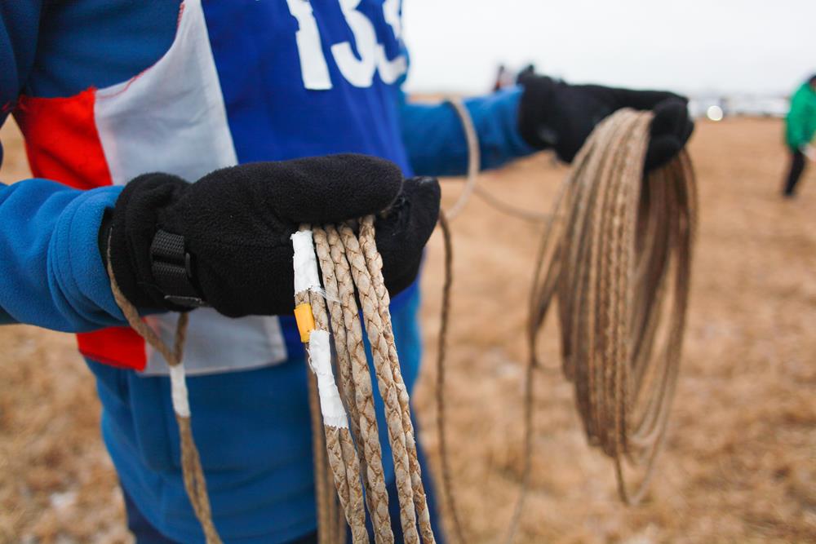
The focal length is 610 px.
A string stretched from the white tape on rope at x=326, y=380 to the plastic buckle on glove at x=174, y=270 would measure 4.2 in.
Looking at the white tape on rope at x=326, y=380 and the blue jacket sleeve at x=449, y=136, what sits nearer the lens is the white tape on rope.
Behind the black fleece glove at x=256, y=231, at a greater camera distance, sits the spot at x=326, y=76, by 3.5 in.
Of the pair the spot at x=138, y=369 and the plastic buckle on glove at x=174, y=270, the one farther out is the spot at x=138, y=369.
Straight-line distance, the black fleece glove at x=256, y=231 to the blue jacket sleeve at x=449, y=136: 15.2 in.
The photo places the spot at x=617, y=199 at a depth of 22.3 in.
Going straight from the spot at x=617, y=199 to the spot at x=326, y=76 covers 11.8 in.
